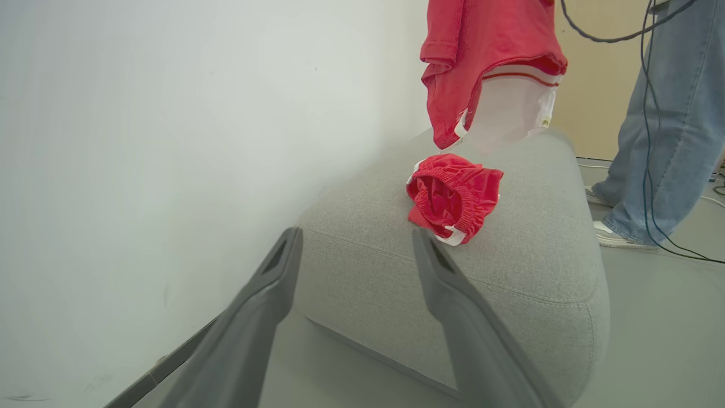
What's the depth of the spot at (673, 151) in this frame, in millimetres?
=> The range from the camera to the spot at (673, 151) is 776 mm.
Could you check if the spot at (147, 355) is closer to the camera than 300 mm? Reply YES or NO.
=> NO
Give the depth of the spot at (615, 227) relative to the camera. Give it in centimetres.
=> Looking through the camera, the spot at (615, 227) is about 96.4 cm away.
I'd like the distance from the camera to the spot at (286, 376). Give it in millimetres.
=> Measured from the camera, the spot at (286, 376) is 646 mm away.
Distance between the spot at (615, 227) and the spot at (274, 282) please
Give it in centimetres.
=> Measured point to point, the spot at (615, 227) and the spot at (274, 282) are 128.6 cm apart.
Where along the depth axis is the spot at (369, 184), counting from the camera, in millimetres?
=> The distance from the camera to the spot at (369, 184) is 661 mm.
